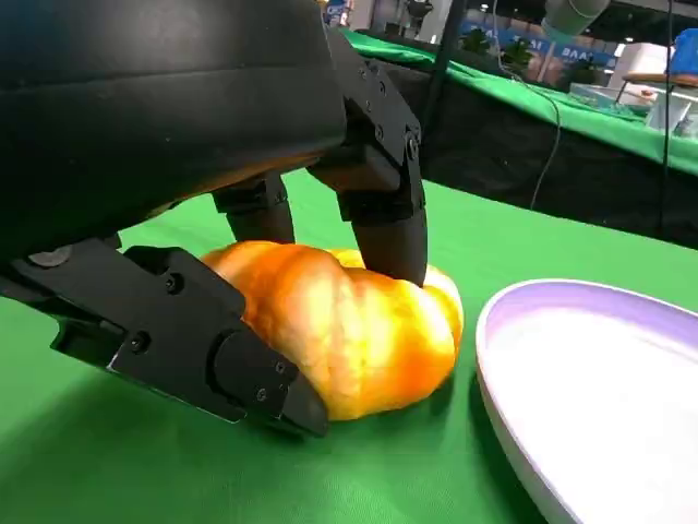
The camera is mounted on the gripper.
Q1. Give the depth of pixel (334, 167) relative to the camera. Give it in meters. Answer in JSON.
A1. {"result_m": 0.121}

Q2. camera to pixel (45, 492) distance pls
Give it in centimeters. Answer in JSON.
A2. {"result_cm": 11.0}

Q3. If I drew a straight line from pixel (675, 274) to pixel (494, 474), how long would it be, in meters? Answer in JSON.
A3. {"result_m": 0.328}

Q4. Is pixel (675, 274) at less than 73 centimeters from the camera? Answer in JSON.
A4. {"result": true}

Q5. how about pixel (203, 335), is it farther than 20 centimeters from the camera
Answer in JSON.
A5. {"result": false}

